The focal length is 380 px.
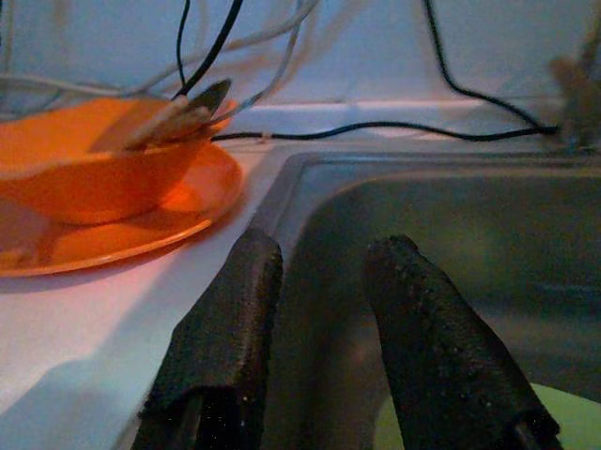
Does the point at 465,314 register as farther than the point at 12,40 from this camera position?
No

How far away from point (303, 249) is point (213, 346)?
0.591 ft

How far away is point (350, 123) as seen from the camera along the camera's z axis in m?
0.406

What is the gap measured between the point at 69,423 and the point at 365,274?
0.365 ft

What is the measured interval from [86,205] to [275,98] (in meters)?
0.245

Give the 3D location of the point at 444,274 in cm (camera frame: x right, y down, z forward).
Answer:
(3.1, 1.2, 8.0)

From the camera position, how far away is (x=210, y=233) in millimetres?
240

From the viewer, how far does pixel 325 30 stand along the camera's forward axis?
36.5 centimetres

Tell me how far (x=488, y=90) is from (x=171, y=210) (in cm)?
31.6

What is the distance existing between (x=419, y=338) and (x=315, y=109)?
364 mm

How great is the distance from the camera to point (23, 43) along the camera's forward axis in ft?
1.365

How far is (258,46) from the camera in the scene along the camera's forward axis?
380 mm

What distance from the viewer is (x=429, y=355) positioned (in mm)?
67

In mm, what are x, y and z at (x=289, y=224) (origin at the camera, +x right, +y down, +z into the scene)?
(-7, 3, 252)

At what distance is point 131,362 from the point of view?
0.147 meters

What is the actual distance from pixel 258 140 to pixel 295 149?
0.164ft

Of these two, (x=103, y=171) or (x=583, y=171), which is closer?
(x=103, y=171)

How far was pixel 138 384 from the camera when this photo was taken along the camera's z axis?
0.137 m

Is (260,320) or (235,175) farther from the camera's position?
(235,175)

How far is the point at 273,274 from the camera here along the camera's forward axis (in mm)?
84

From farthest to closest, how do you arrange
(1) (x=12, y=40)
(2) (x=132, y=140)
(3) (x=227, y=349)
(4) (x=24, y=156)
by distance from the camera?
(1) (x=12, y=40)
(4) (x=24, y=156)
(2) (x=132, y=140)
(3) (x=227, y=349)

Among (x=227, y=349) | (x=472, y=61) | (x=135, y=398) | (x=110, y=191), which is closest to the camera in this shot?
(x=227, y=349)

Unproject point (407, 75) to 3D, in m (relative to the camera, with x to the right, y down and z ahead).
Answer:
(0.107, -0.146, 0.376)
